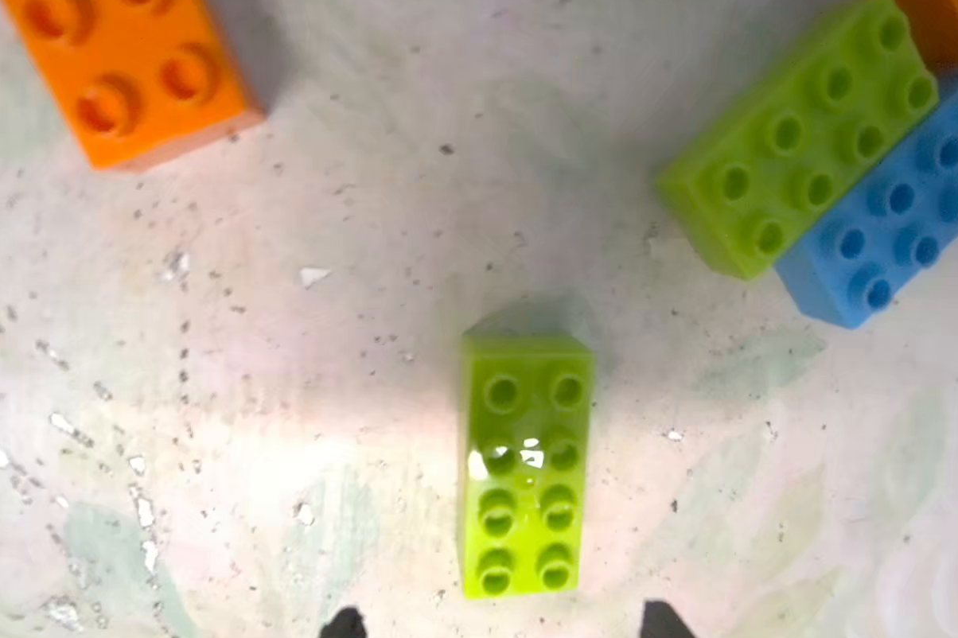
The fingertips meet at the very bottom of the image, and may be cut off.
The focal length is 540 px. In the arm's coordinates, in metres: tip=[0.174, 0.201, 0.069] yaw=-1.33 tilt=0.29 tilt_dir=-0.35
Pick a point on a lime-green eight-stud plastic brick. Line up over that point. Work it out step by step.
Lime-green eight-stud plastic brick: at (525, 464)
Spot straight below the gripper: (466, 498)
Error right in the image ≈ 0.014 m
Error up in the image ≈ 0.008 m
Image right, in the arm's axes = (cos(yaw), sin(yaw)) = (cos(-1.33), sin(-1.33)) = (0.238, -0.971)
Image up, in the arm's axes = (-sin(yaw), cos(yaw)) = (0.971, 0.238)
Move = error right * image right + error up * image up = 0.014 * (0.238, -0.971) + 0.008 * (0.971, 0.238) = (0.011, -0.012) m
Target = tip + move = (0.174, 0.201) + (0.011, -0.012) = (0.185, 0.189) m
Distance to move = sqrt(0.011^2 + (-0.012)^2) = 0.016 m
Lined up to begin with (within 0.02 m)? 0.016 < 0.02, so yes
